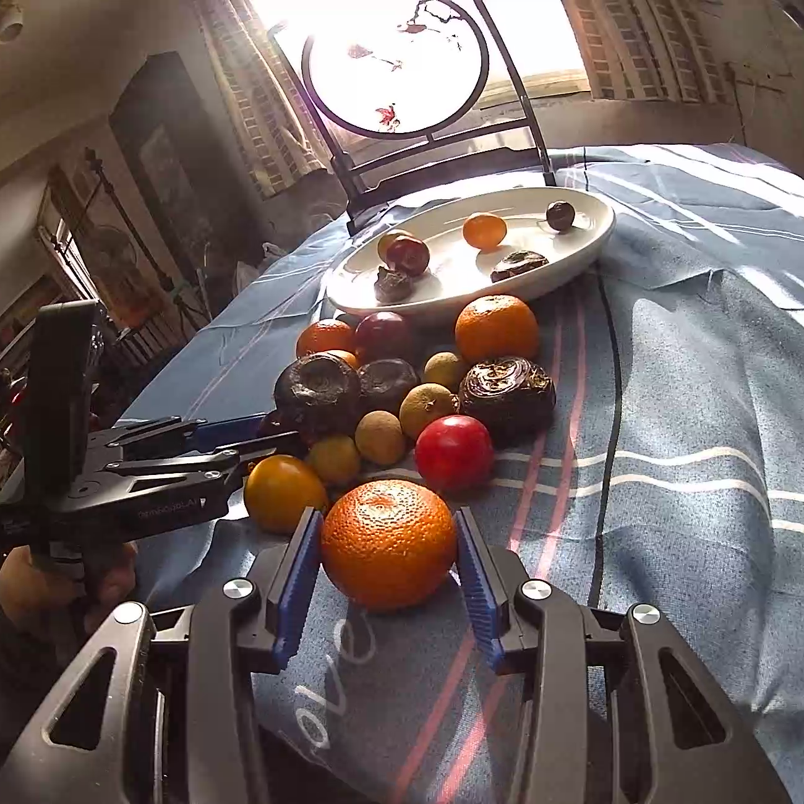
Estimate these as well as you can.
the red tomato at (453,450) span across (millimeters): 31
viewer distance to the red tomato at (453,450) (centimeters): 14.1
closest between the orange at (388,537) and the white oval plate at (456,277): orange
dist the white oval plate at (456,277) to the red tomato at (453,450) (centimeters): 19.8
